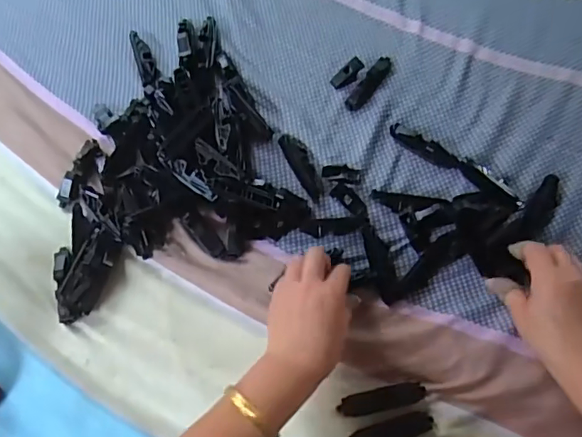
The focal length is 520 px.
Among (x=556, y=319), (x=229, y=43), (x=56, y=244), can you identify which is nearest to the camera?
(x=556, y=319)

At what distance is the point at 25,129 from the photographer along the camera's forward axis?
0.61 metres

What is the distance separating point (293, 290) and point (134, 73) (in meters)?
0.35

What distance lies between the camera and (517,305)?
48.0cm

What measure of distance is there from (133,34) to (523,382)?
1.887 feet

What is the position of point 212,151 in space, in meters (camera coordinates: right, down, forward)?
(-0.083, -0.071, 0.551)

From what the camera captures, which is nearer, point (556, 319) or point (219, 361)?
point (556, 319)

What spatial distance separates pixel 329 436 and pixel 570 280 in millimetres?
257

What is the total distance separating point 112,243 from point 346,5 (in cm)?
40.3

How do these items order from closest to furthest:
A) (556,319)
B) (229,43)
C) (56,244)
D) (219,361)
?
(556,319), (219,361), (56,244), (229,43)

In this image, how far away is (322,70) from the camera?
24.24 inches

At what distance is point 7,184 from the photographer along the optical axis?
58.5 cm

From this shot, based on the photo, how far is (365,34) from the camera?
2.065ft

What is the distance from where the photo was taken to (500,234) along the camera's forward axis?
0.52m

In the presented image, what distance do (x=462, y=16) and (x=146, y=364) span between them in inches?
21.07

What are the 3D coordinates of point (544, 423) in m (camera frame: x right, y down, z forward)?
(0.243, 0.197, 0.498)

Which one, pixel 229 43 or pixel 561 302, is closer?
pixel 561 302

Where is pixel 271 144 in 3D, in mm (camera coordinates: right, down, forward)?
(-22, -83, 581)

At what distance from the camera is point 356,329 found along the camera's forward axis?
506 mm

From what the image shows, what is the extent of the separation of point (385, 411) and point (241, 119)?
13.27 inches

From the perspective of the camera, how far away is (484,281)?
1.696ft

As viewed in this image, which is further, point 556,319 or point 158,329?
point 158,329

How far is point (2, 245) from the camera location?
1.837 feet
